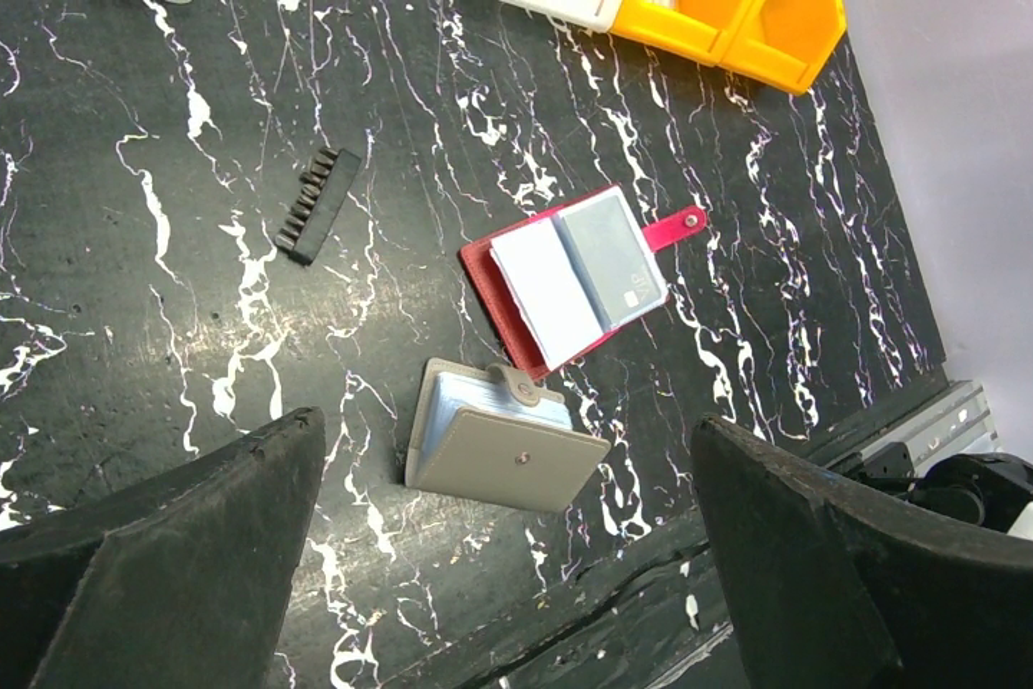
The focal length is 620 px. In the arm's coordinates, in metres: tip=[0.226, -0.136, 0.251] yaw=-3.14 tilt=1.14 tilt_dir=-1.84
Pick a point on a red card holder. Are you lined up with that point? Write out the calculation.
Red card holder: at (685, 223)
Where the gripper would land if it went straight down: (296, 449)
Error right in the image ≈ 0.288 m
Error up in the image ≈ 0.187 m
Image right, in the arm's axes = (cos(yaw), sin(yaw)) = (cos(-3.14), sin(-3.14)) = (-1.000, -0.002)
Image up, in the arm's axes = (-sin(yaw), cos(yaw)) = (0.002, -1.000)
Move = error right × image right + error up × image up = 0.288 × (-1.000, -0.002) + 0.187 × (0.002, -1.000) = (-0.288, -0.188) m
Goal = tip + move = (0.226, -0.136) + (-0.288, -0.188) = (-0.062, -0.324) m
Length of the move = √((-0.288)² + (-0.188)²) = 0.344 m
Lined up (within 0.02 m)? 0.344 ≥ 0.02, so no
